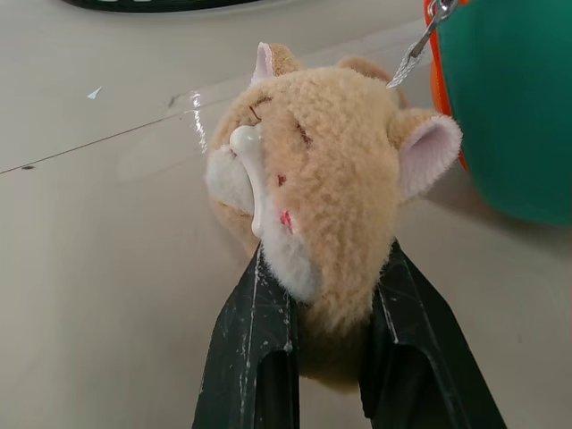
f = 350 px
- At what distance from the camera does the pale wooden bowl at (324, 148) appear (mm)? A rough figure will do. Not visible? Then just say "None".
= None
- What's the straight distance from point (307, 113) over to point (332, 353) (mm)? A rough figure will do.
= 47
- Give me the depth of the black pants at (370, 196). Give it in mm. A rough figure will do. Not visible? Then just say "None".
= None
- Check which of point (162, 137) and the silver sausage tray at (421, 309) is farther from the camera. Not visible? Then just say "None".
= None
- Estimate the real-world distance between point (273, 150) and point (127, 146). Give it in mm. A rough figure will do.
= 142
